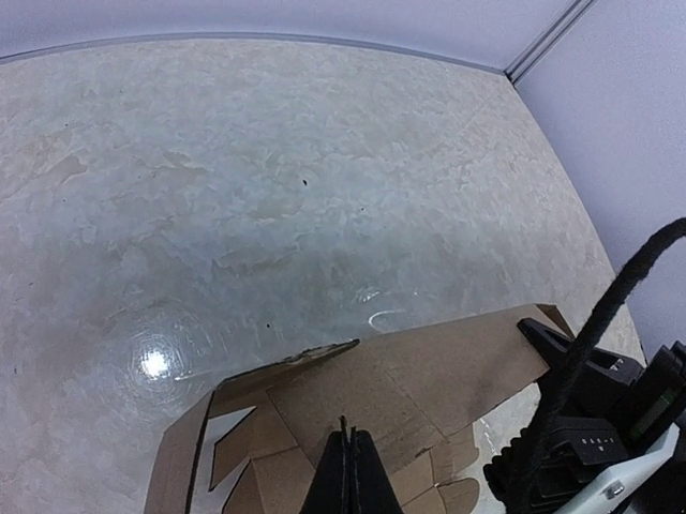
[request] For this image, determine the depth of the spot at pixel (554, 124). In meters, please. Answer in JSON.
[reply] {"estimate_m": 0.699}
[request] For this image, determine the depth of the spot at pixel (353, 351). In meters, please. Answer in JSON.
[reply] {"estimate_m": 0.139}
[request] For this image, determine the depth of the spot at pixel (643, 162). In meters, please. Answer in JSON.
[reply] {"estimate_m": 0.537}
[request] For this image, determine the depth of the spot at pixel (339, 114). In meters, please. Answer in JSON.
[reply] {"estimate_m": 0.443}
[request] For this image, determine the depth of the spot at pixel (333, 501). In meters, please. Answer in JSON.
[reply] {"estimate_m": 0.062}
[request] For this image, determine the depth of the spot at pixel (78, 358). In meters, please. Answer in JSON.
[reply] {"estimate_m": 0.237}
